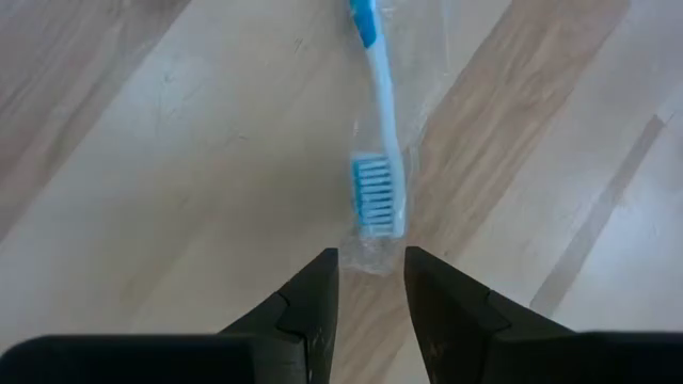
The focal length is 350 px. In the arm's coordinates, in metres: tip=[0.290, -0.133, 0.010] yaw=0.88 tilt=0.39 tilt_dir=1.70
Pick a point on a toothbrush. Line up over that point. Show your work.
Toothbrush: at (376, 166)
Spot straight below the gripper: (357, 243)
Gap right in the picture ≈ 0.003 m
Gap up in the picture ≈ 0.028 m
Picture right, in the arm's axes = (cos(yaw), sin(yaw)) = (cos(0.88), sin(0.88)) = (0.637, 0.771)
Picture up, in the arm's axes = (-sin(yaw), cos(yaw)) = (-0.771, 0.637)
Move = gap right * picture right + gap up * picture up = 0.003 * (0.637, 0.771) + 0.028 * (-0.771, 0.637) = (-0.020, 0.020) m
New position = tip + move = (0.290, -0.133) + (-0.020, 0.020) = (0.270, -0.113) m
Distance to move = sqrt((-0.020)^2 + 0.020^2) = 0.028 m
Lined up before moving (within 0.02 m)? 0.028 >= 0.02, so no
